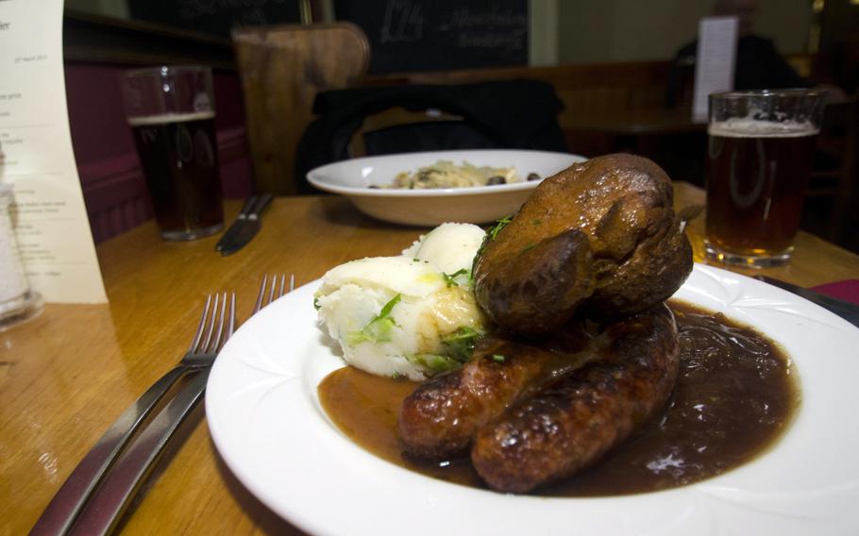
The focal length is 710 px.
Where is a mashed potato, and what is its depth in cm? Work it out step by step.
Position in the image: (406, 305)
Endpoints: (336, 339), (470, 275)
Size in the image = √((470 − 336)² + (339 − 275)²) = 148 px
True size ≈ 7.7 cm
Depth = focal length × true size ÷ size in the image = 710 × 7.7 ÷ 148 = 36.9 cm
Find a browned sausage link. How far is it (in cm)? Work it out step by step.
Position in the image: (582, 409)
Endpoints: (486, 480), (675, 337)
Size in the image = √((675 − 486)² + (480 − 337)²) = 237 px
True size ≈ 9.0 cm
Depth = focal length × true size ÷ size in the image = 710 × 9.0 ÷ 237 = 27.0 cm
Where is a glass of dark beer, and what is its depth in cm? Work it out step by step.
Position in the image: (759, 173)
Endpoints: (742, 265), (772, 92)
Size in the image = √((772 − 742)² + (265 − 92)²) = 176 px
True size ≈ 13.0 cm
Depth = focal length × true size ÷ size in the image = 710 × 13.0 ÷ 176 = 52.4 cm
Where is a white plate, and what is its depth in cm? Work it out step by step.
Position in the image: (437, 199)
Endpoints: (312, 184), (584, 159)
Size in the image = √((584 − 312)² + (184 − 159)²) = 273 px
True size ≈ 23.3 cm
Depth = focal length × true size ÷ size in the image = 710 × 23.3 ÷ 273 = 60.6 cm
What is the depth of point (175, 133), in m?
0.614
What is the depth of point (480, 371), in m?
0.292
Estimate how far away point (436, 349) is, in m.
0.353
